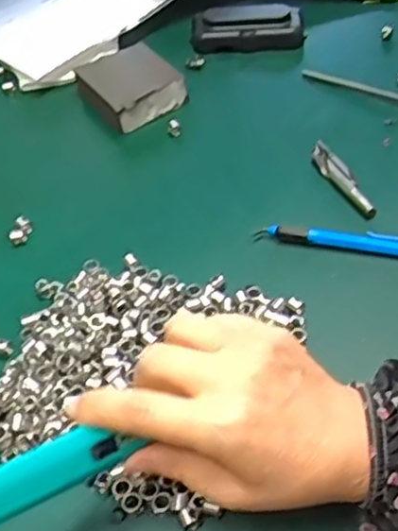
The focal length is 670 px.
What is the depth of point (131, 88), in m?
0.56
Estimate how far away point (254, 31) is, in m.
0.63
